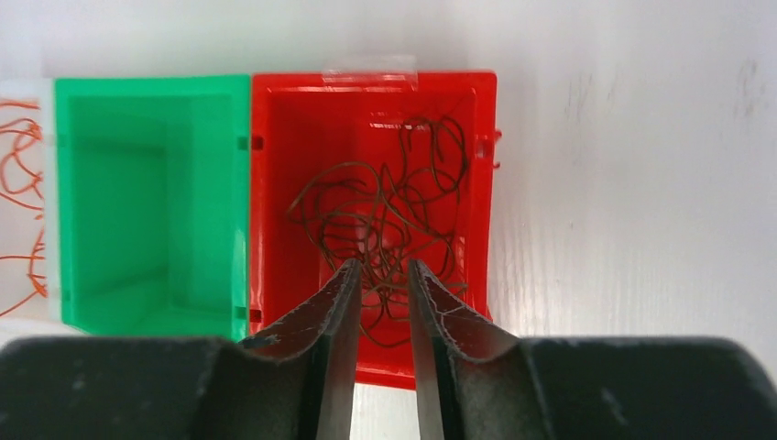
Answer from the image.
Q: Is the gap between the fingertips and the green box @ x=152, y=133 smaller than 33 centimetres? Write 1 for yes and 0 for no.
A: 1
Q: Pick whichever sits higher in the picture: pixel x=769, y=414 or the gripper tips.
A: the gripper tips
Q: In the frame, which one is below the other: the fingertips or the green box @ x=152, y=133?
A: the fingertips
